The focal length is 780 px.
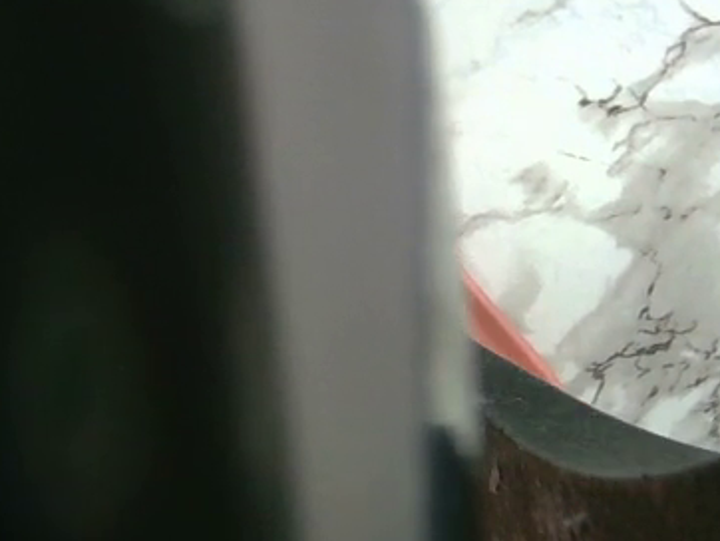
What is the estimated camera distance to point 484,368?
0.11 meters

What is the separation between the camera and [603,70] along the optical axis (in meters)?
0.28

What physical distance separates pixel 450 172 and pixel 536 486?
214 mm

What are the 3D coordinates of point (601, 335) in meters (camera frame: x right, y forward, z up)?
(0.076, 0.259, -0.020)

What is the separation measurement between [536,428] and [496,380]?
1.7 cm

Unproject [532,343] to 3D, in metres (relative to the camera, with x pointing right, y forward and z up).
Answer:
(0.054, 0.258, -0.023)

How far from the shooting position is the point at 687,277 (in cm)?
26.2

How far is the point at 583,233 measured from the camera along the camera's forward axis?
26.6 centimetres

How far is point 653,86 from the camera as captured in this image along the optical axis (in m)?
0.28

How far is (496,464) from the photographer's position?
7.8cm

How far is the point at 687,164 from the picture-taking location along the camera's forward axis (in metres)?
0.27

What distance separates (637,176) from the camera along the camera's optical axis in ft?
0.89

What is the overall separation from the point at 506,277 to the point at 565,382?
0.123 ft

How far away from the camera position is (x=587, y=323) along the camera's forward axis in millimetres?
260

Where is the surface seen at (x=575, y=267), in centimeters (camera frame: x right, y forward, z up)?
(7.0, 26.4, 0.1)
